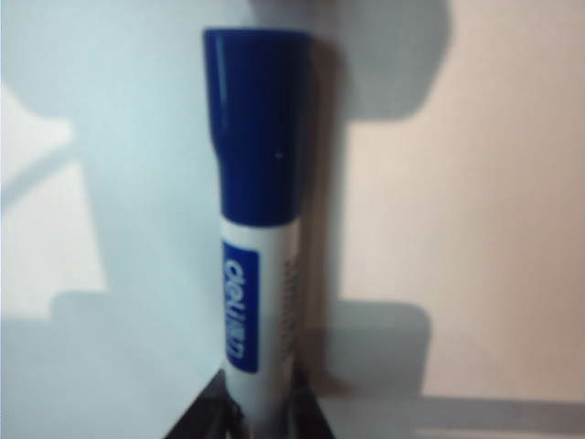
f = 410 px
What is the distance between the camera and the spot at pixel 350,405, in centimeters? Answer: 10.7
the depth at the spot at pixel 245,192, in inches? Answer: 2.7
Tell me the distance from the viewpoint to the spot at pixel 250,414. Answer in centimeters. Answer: 9.0
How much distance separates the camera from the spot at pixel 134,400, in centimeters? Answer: 11.3
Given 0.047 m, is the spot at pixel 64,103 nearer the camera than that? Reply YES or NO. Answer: NO.
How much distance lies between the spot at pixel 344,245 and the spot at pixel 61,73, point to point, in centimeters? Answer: 6.4
